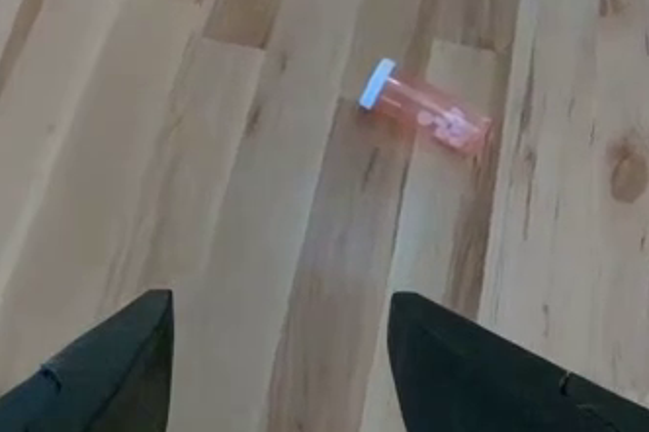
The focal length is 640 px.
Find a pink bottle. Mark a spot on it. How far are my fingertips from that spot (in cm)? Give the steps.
Where the fingertips would meet: at (293, 323), depth ≈ 11.0 cm
Pink bottle: at (407, 98), depth ≈ 33.3 cm
Forward = object depth - fingertip depth = 33.3 - 11.0 = 22.3 cm
Right of the fingertips ≈ 8.1 cm
Down from the fingertips ≈ -7.9 cm
Distance = sqrt(forward^2 + right^2 + down^2) = sqrt(22.3^2 + 8.1^2 + (-7.9)^2) = 25.0 cm
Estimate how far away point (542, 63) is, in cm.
34.1
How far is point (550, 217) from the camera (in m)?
0.309
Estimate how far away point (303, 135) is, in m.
0.329
